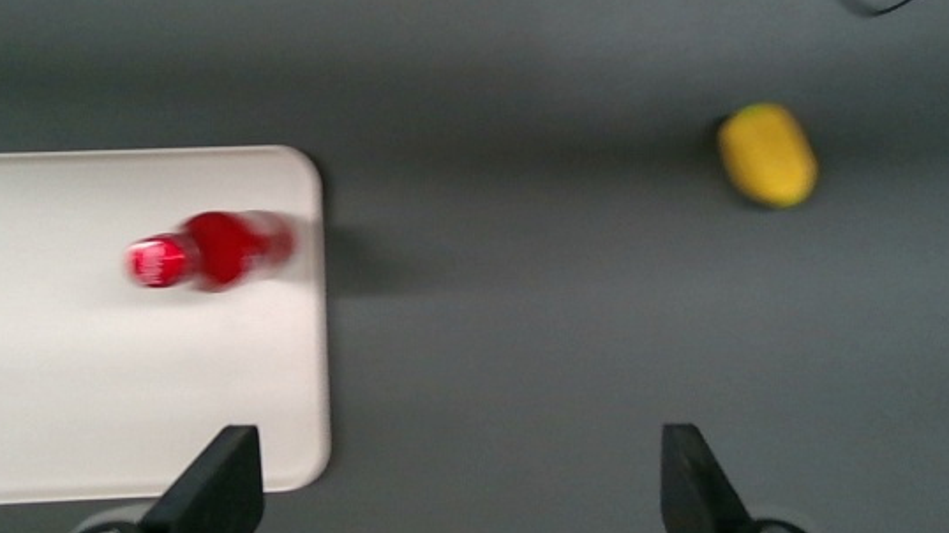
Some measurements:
<question>Along the gripper's pointing direction, would the bottle located at (216, 247) lie beyond a 60 cm advance?</question>
<answer>No</answer>
<question>Relative to the gripper, how far over to the left or right is the bottle located at (216, 247), in cm? No need to be exact. Use a full sentence.</question>
<answer>Laterally, the bottle located at (216, 247) lies away from the gripper tips by 16 cm to the left.</answer>
